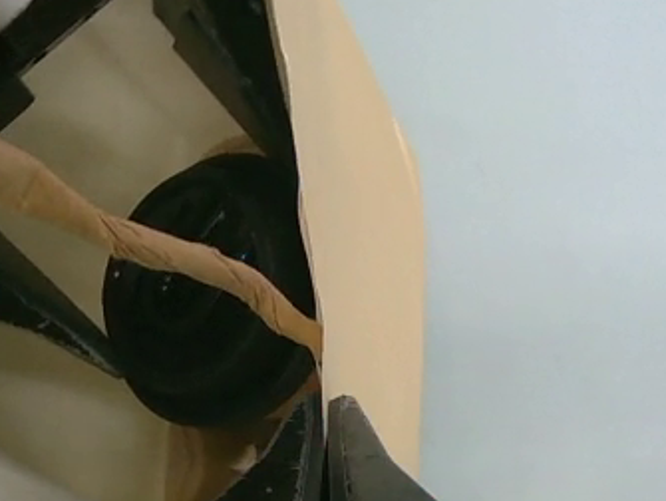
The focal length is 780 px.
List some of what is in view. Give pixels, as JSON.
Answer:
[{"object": "twisted paper handle", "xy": [46, 191]}]

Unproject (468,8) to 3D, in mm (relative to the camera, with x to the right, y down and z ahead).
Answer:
(96, -173, 577)

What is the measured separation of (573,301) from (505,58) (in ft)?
0.596

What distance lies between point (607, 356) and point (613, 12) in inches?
11.15

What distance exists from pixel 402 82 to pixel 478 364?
0.635 feet

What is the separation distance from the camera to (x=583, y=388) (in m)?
0.495

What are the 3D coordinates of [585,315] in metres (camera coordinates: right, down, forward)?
(0.166, 0.042, 0.516)

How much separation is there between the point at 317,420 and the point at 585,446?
1.299 ft

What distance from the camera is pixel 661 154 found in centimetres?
59.2

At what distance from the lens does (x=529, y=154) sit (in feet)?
1.799

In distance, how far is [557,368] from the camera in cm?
49.3

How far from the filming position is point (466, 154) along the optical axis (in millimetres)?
530

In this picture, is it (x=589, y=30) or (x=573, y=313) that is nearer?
(x=573, y=313)

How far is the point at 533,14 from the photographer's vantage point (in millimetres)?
597

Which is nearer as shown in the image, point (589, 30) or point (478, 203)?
point (478, 203)

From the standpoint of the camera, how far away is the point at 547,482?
1.512 feet

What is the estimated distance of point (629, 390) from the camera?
506 millimetres

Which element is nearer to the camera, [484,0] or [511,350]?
[511,350]
